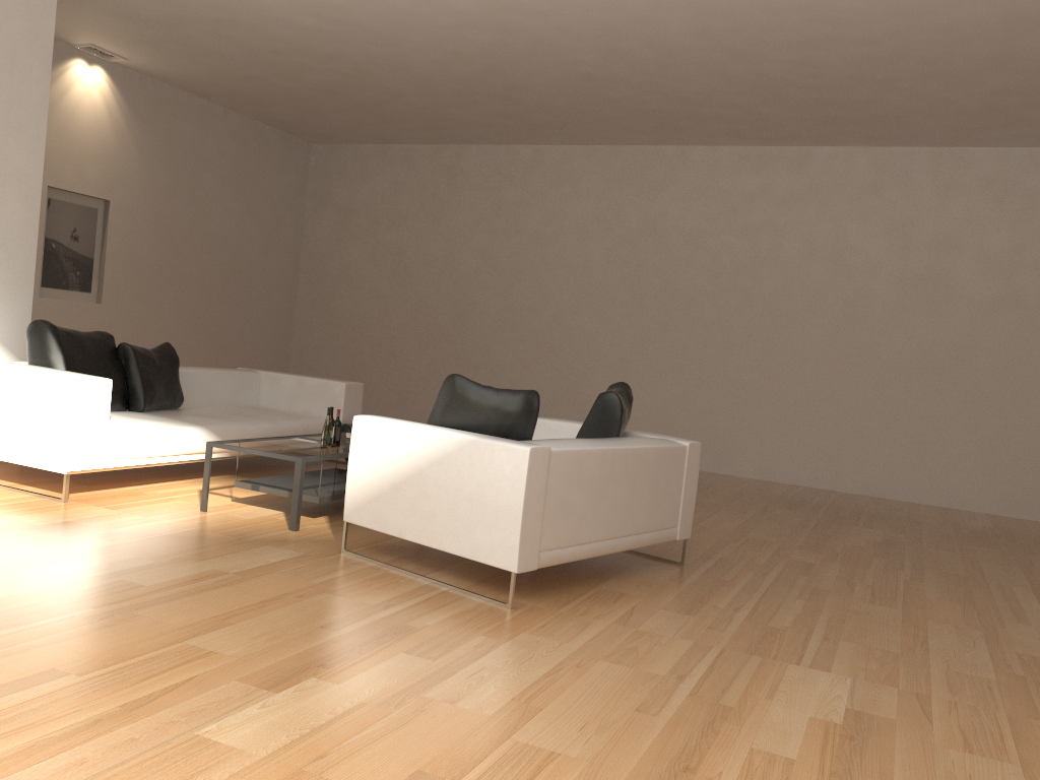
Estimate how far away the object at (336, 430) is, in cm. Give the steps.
Edge pixels: (338, 408), (336, 446)
True span ≈ 24.5 cm
Span in the image = sqrt((338 - 336)^2 + (446 - 408)^2) = 38 px
Focal length ≈ 900 px
Distance from the camera = focal length * true span / span in the image = 900 * 24.5 / 38 = 580.3 cm
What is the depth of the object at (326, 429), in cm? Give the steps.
Edge pixels: (329, 406), (326, 447)
True span ≈ 26.0 cm
Span in the image = sqrt((329 - 326)^2 + (447 - 406)^2) = 41 px
Distance from the camera = focal length * true span / span in the image = 900 * 26.0 / 41 = 570.7 cm
